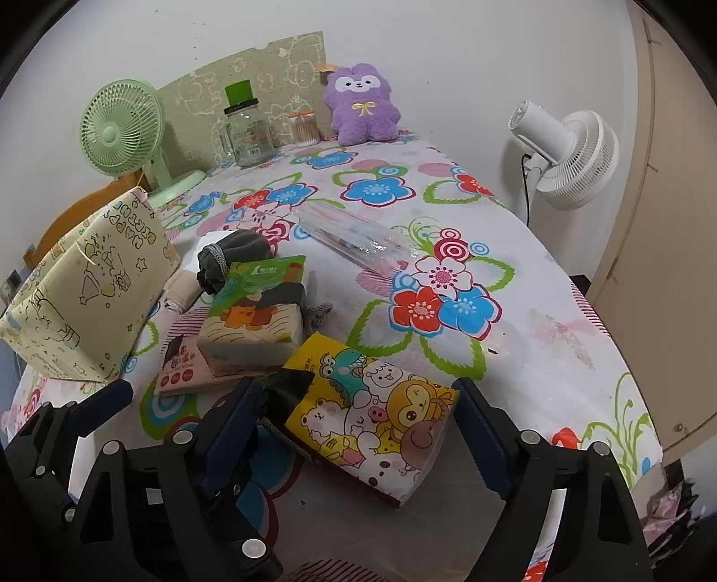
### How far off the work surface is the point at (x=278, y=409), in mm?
20

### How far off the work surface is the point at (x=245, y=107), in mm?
128

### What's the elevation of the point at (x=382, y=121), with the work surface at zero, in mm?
41

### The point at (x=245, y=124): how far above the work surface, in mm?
93

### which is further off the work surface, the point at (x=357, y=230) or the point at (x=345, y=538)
point at (x=357, y=230)

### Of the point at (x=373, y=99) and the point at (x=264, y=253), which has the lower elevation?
point at (x=264, y=253)

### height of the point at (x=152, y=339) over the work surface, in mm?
0

